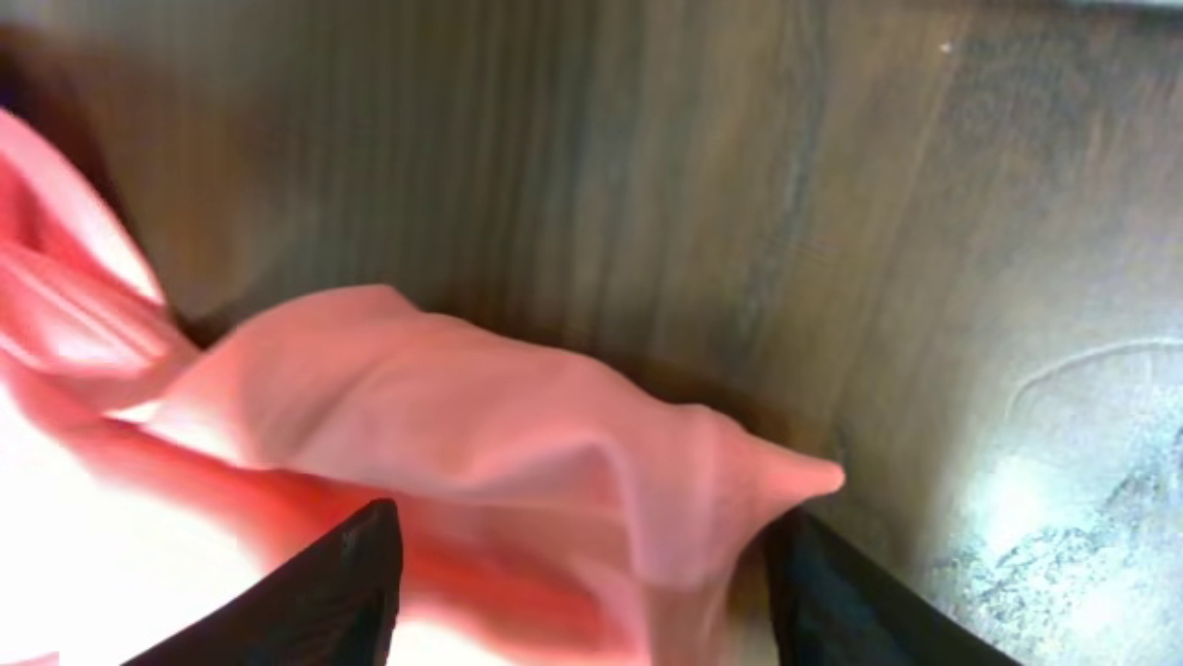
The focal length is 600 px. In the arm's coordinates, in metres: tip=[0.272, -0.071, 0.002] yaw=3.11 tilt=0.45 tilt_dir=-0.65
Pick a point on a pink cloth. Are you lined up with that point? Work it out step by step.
Pink cloth: at (585, 493)
Going straight down, the gripper lands at: (584, 550)
Error right in the image: about 0.002 m
Error up in the image: about 0.012 m
Image right, in the arm's axes = (cos(yaw), sin(yaw)) = (cos(3.11), sin(3.11)) = (-1.000, 0.032)
Image up, in the arm's axes = (-sin(yaw), cos(yaw)) = (-0.032, -1.000)
Move = error right * image right + error up * image up = 0.002 * (-1.000, 0.032) + 0.012 * (-0.032, -1.000) = (-0.002, -0.012) m
Goal = tip + move = (0.272, -0.071) + (-0.002, -0.012) = (0.270, -0.083) m
Length of the move = sqrt((-0.002)^2 + (-0.012)^2) = 0.012 m
Lined up (within 0.02 m)? 0.012 < 0.02, so yes
